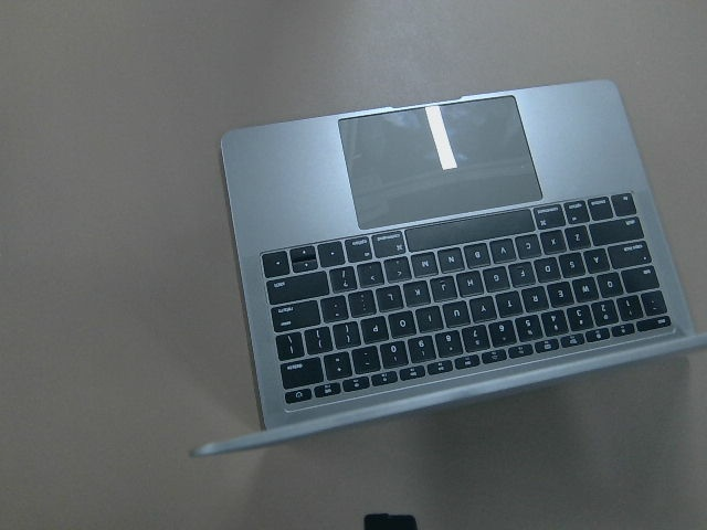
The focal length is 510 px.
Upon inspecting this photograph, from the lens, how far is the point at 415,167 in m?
0.370

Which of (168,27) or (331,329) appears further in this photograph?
(168,27)

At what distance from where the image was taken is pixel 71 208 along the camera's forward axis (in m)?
0.353

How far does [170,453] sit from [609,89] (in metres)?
0.411

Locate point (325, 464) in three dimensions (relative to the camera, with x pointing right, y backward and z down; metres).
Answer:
(-0.019, -0.332, 0.127)

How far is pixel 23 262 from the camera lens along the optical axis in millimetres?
343

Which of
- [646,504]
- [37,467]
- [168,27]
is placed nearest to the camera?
[37,467]

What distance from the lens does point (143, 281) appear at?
0.347 m

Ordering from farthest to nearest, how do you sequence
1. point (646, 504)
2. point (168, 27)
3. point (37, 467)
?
point (168, 27)
point (646, 504)
point (37, 467)

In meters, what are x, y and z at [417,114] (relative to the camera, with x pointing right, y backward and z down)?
(0.046, -0.378, -0.113)

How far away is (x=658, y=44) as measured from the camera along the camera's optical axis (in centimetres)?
41.9

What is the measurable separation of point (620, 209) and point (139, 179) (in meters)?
0.346

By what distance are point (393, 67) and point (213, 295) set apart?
21.8 cm

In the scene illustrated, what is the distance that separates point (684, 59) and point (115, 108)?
44.9 centimetres

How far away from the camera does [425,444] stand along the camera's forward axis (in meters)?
0.340

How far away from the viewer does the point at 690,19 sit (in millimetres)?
427

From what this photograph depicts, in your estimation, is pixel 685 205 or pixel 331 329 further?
pixel 685 205

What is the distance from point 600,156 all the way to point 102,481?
1.343ft

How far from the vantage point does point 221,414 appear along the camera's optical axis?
1.094ft

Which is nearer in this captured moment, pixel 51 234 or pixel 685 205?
pixel 51 234

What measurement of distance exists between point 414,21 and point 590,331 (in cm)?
26.9

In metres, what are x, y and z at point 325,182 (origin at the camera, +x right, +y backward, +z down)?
(-0.020, -0.362, -0.060)

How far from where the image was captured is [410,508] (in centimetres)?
33.1
